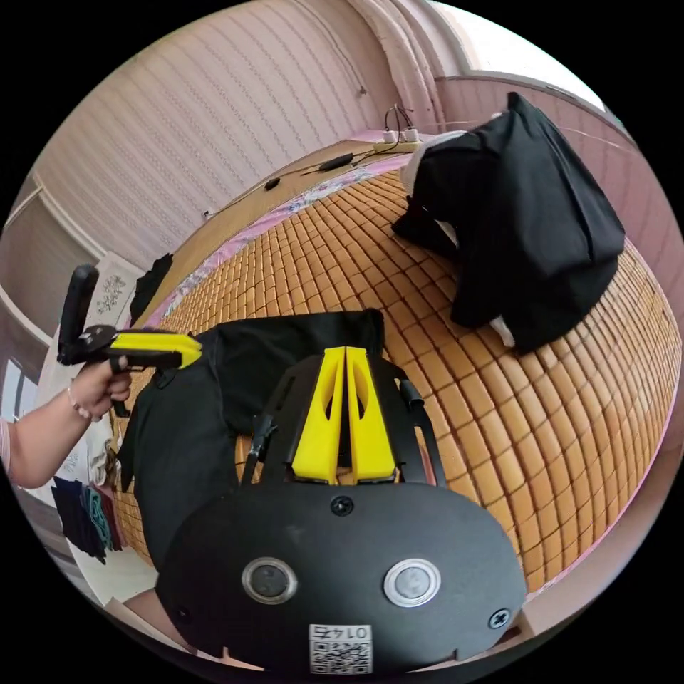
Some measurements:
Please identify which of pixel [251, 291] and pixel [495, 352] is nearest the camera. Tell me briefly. pixel [495, 352]
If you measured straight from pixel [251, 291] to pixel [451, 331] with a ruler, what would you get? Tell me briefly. Looks like 18.0in.
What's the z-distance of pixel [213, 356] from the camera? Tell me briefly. Maybe 15.7in.
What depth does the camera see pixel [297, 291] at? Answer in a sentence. Its depth is about 15.7in.
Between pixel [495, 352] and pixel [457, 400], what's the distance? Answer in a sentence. That's roughly 3.3in.
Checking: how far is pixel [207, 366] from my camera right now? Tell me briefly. Roughly 15.8in from the viewpoint.
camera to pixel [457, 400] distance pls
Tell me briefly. About 8.4in.
